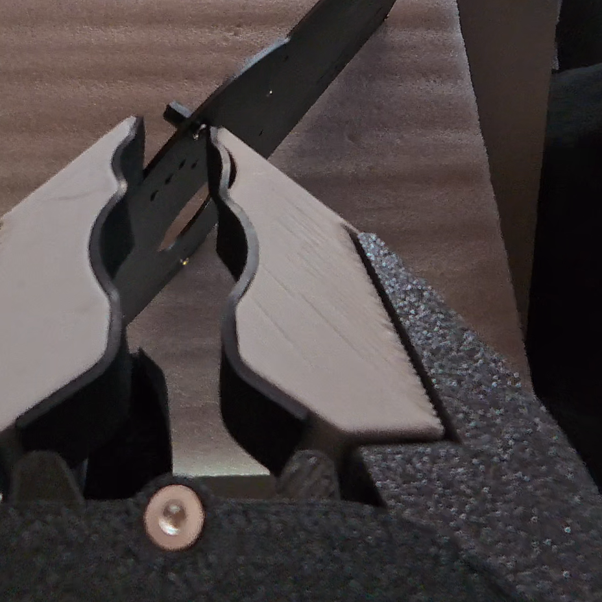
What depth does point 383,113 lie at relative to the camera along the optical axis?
315 millimetres

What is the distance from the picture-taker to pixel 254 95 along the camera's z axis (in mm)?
169

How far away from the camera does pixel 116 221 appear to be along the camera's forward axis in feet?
0.314

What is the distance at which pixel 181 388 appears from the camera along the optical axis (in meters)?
0.276

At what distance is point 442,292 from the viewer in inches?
12.42

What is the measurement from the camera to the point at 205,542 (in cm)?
5.6

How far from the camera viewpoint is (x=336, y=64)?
0.273 m

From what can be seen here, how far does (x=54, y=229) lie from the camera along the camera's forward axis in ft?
0.285

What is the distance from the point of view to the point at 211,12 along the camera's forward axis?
292 mm
